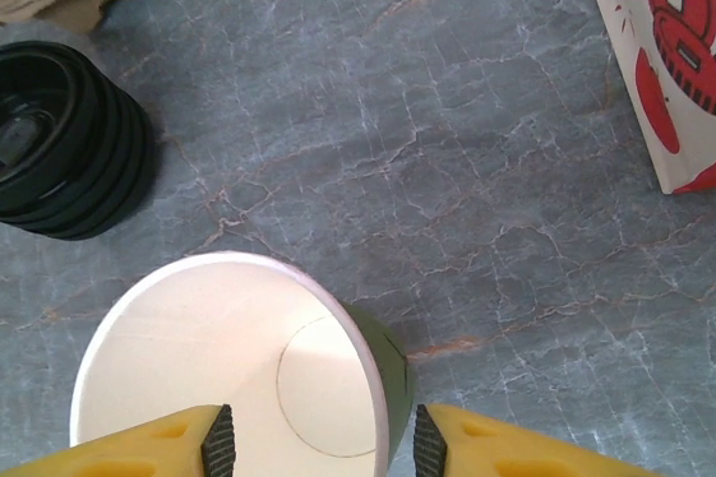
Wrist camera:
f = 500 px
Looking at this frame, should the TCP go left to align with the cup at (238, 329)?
yes

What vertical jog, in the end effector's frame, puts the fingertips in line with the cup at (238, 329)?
3.8cm down

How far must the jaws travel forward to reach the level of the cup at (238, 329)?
8.2cm

